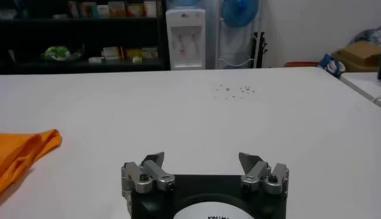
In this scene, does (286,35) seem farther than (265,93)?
Yes

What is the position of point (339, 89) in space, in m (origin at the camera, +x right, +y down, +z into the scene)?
(0.397, -0.060, 0.529)

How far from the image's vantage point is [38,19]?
5.326 feet

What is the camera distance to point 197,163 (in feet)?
1.08

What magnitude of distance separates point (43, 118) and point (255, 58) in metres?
1.51

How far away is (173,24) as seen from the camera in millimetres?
1474

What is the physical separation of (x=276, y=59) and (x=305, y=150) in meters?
1.83

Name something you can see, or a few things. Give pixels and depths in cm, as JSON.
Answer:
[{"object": "shirt", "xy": [23, 151], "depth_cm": 33.2}]

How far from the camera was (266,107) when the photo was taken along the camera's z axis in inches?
18.43

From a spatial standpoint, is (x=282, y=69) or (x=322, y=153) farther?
(x=282, y=69)

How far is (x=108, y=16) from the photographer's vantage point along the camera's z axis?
170.8cm

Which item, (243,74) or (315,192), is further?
(243,74)

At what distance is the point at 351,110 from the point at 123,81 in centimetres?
61.3

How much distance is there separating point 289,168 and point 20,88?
2.513 ft

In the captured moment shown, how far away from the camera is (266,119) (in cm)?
42.6

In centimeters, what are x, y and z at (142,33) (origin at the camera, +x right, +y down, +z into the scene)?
(-48.4, -74.4, 187.3)

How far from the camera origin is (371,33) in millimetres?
1724

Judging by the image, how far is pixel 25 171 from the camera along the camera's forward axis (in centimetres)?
32.4
